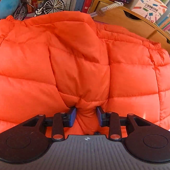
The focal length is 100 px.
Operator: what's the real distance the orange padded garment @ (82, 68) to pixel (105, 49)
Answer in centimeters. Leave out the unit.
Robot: 5.9
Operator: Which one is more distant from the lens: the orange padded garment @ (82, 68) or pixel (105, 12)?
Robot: pixel (105, 12)
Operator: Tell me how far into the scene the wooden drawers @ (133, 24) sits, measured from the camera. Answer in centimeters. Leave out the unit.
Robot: 25.0
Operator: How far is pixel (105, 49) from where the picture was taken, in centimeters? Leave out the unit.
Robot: 15.4
